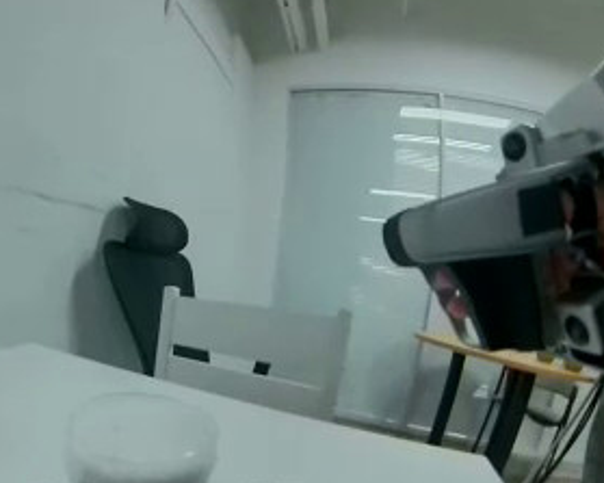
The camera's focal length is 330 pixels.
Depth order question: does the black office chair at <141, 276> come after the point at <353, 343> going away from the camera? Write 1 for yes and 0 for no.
0
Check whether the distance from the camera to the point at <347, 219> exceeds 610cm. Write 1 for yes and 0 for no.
0
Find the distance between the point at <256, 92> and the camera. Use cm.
I'd estimate 262.1cm.
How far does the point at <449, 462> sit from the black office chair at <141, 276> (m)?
Looks like 0.905m.
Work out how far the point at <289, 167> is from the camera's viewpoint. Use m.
Maybe 2.537m.
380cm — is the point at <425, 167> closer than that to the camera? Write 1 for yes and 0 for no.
1
